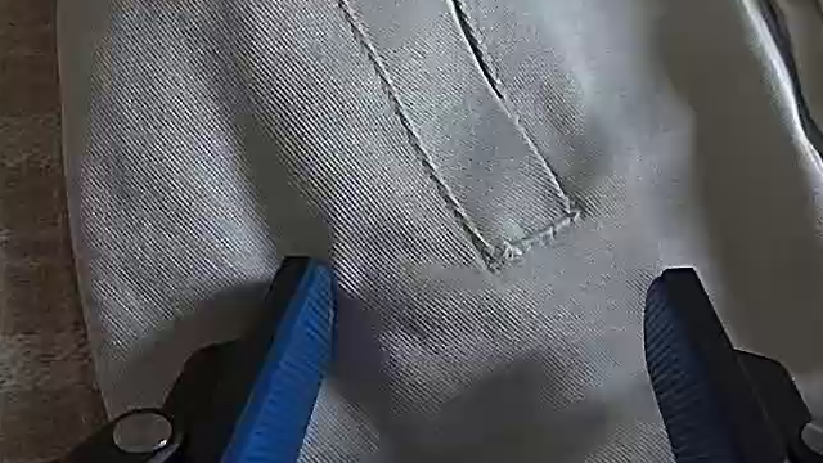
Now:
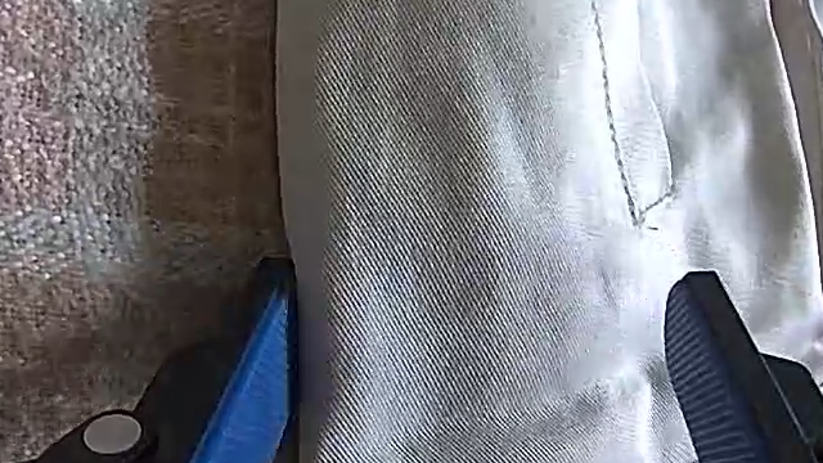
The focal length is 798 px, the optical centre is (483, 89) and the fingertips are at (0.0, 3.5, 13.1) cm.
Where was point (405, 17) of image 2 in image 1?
[145, 116]
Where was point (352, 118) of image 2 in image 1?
[114, 218]
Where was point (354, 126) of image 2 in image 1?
[116, 225]
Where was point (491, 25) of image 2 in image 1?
[226, 102]
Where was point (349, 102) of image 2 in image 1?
[108, 204]
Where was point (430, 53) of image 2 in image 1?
[167, 145]
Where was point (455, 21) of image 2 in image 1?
[191, 107]
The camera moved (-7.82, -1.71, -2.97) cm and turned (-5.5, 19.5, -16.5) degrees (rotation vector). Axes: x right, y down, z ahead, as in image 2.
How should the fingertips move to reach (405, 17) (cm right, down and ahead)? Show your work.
In image 1: (145, 116)
Lens distortion: large, but it has little effect on this depth
Without the rotation = (145, 116) rotated by (5.5, -19.5, 16.5) degrees = (-227, -131)
Parallax in x = -227 - 405 = -632 px
Pixels from centre = -227 - 483 = -710 px
Depth = (focal length * move right - pixels from centre * move ahead) / parallax = (798 * (-7.82) - (-710) * (-2.97)) / (-632) = (-6240.36 - 2108.7) / (-632) = -8349.06 / (-632) = 13.2 cm
Right of the camera = (x - centre x) * depth / focal length = (405 - 483) * 13.2 / 798 = -1.3 cm
Down from the camera = (y - centre y) * depth / focal length = (17 - 89) * 13.2 / 798 = -1.2 cm
Offset = (right, down, depth) - fingertips = (-1.3, -1.2, 13.2) - (0.0, 3.5, 13.1) = (-1.3, -4.7, 0.1) cm
Between the fingers? no
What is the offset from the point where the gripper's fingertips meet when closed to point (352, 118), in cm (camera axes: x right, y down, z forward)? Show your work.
In image 1: (114, 218)
Lens distortion: large, but it has little effect on this depth
Without the rotation = (114, 218) rotated by (5.5, -19.5, 16.5) degrees = (-307, -20)
Parallax in x = -307 - 352 = -659 px
Pixels from centre = -307 - 483 = -790 px
Depth = (focal length * move right - pixels from centre * move ahead) / parallax = (798 * (-7.82) - (-790) * (-2.97)) / (-659) = (-6240.36 - 2346.3) / (-659) = -8586.66 / (-659) = 13.0 cm
Right of the camera = (x - centre x) * depth / focal length = (352 - 483) * 13.0 / 798 = -2.1 cm
Down from the camera = (y - centre y) * depth / focal length = (118 - 89) * 13.0 / 798 = 0.5 cm
Offset = (right, down, depth) - fingertips = (-2.1, 0.5, 13.0) - (0.0, 3.5, 13.1) = (-2.1, -3.0, -0.1) cm
Between the fingers? no
